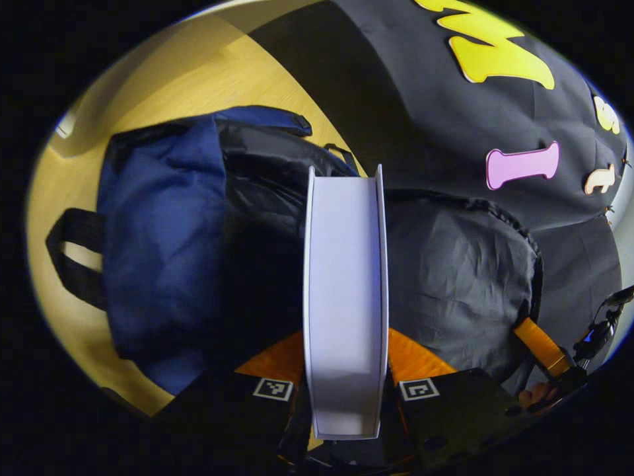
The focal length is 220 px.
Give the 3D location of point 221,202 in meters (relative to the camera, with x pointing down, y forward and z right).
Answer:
(-0.033, 0.161, -0.081)

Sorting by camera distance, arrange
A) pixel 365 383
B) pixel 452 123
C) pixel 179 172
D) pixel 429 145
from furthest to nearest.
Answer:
pixel 429 145
pixel 452 123
pixel 179 172
pixel 365 383

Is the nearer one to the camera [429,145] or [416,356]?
[416,356]

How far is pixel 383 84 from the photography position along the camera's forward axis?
288 mm

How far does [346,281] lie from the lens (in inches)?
3.74

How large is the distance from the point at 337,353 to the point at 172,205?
14.5 centimetres

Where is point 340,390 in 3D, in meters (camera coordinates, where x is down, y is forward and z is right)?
(0.087, 0.079, 0.008)

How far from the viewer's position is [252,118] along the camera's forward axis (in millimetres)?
204

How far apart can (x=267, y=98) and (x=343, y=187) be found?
0.27 m

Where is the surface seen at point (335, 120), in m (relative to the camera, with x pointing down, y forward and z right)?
(-0.307, 0.413, 0.031)

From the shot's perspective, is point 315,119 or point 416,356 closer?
point 416,356

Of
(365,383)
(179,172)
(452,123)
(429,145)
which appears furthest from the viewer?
(429,145)

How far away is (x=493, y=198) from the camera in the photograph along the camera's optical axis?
492 millimetres

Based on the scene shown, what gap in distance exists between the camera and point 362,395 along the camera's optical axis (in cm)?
7.7

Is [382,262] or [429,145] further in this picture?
[429,145]

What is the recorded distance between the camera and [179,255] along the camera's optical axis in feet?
0.42

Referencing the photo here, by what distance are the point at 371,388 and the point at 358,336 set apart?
0.04 m

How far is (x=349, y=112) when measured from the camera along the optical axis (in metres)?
0.38

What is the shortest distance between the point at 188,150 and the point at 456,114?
1.515 feet

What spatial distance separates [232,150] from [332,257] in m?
0.13

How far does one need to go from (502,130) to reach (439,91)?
0.20 metres

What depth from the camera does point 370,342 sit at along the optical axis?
0.282 ft

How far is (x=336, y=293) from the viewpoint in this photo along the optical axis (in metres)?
0.09
